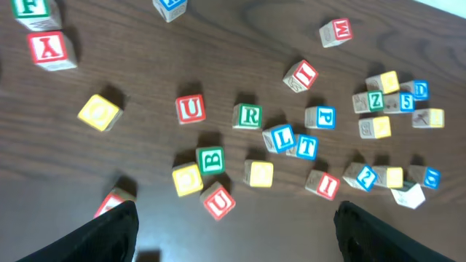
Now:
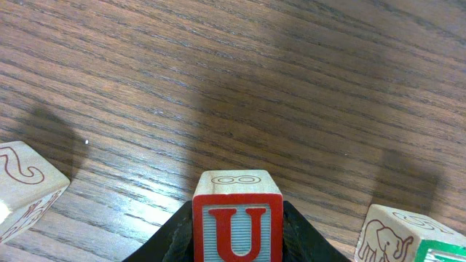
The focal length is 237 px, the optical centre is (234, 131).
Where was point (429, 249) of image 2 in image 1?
[242, 106]
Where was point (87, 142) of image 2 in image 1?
[128, 95]
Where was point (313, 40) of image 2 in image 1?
[203, 53]
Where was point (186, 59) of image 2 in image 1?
[161, 63]
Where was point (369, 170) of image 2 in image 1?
[230, 94]
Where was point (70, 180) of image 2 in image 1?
[123, 111]
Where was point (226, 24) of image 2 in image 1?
[173, 50]
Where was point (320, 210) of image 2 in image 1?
[217, 110]
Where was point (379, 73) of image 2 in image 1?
[227, 62]
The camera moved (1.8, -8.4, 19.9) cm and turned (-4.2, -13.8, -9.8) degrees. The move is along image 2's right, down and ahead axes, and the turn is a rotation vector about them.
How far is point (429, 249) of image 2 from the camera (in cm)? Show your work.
Match in image 1: (242, 106)
Lens distortion: small
With the camera's turn undone = (242, 106) rotated by (4.2, 13.8, 9.8) degrees = (307, 94)
Shift in y = 94 - 249 = -155 px
Pixels from centre = 94 - 131 = -37 px
Depth = (focal length * move down - pixels from centre * move ahead) / shift = (237 * (-8.4) - (-37) * 19.9) / (-155) = (-1990.8 - (-736.3)) / (-155) = -1254.5 / (-155) = 8.1 cm
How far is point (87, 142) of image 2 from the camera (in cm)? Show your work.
Match in image 1: (128, 95)
Lens distortion: small
With the camera's turn undone = (128, 95) rotated by (4.2, 13.8, 9.8) degrees = (198, 68)
Shift in x = 198 - 87 = 111 px
Pixels from centre = 198 - 234 = -36 px
Depth = (focal length * move right - pixels from centre * move ahead) / shift = (237 * 1.8 - (-36) * 19.9) / 111 = (426.6 - (-716.4)) / 111 = 1143 / 111 = 10.3 cm
